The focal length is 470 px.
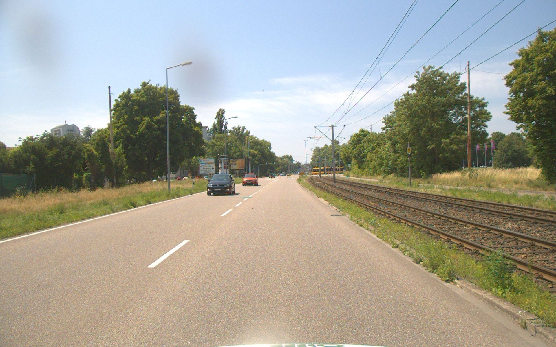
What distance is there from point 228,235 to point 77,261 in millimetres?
4032

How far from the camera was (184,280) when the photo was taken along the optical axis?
670 cm

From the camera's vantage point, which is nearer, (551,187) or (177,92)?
(551,187)

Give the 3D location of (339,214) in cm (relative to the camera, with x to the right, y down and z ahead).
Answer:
(214, 159, 1764)

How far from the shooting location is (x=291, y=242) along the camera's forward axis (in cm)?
1033

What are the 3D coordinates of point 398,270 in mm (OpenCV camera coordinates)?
(1829, 1509, 7402)

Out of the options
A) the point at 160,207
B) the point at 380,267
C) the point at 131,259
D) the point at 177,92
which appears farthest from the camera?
the point at 177,92

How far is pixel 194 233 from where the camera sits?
11950 mm

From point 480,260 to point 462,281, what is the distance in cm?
243

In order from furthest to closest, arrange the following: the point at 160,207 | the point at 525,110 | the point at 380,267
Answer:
the point at 525,110, the point at 160,207, the point at 380,267

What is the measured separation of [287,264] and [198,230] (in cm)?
540

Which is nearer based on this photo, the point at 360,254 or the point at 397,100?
the point at 360,254

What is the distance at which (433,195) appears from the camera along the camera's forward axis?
27.1 meters

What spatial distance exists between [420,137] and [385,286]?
50.8m

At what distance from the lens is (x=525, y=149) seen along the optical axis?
34.3 meters

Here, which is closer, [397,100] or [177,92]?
[397,100]

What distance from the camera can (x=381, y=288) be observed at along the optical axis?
6.35m

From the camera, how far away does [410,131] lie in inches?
2141

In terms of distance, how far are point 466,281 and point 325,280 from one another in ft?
6.35

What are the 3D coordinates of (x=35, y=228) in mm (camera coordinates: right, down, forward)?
(-6831, 1509, 12928)

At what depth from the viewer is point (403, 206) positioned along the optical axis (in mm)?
20448

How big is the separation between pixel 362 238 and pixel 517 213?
8.17 meters

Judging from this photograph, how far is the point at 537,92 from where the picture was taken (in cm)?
2887
